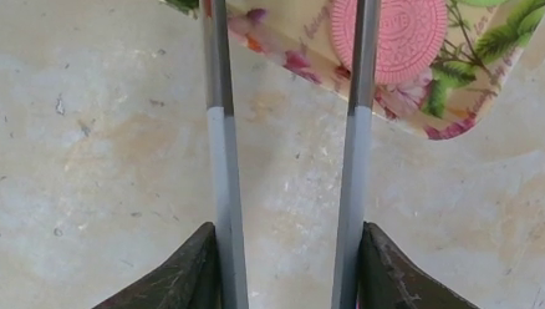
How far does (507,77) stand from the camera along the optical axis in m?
0.196

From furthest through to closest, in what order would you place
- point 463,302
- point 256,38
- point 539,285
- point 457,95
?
point 539,285, point 457,95, point 256,38, point 463,302

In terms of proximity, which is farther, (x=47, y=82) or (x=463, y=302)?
(x=47, y=82)

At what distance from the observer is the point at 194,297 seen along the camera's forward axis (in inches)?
3.79

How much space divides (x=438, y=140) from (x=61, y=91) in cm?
14.4

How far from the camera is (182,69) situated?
0.196 m

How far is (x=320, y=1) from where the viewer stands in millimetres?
194

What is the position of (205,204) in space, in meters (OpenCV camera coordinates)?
(-0.025, 0.019, 0.208)

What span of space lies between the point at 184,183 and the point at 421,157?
0.095m

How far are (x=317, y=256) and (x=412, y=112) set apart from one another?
69mm

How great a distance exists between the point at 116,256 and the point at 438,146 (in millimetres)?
134

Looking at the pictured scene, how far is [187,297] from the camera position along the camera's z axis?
9.4cm

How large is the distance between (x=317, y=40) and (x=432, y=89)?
0.050 metres

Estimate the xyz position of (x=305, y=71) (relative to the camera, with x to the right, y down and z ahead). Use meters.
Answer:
(0.012, -0.028, 0.185)

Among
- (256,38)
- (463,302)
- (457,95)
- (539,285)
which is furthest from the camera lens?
(539,285)

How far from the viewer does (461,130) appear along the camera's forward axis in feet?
0.646

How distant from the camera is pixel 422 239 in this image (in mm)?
225

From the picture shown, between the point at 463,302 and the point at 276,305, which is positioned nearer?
the point at 463,302

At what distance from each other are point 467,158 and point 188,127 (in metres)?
0.114

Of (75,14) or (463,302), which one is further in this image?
(75,14)

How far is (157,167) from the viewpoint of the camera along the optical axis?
0.202 meters

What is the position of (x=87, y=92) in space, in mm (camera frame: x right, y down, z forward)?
(-64, -22, 193)

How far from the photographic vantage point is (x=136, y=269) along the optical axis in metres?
0.210
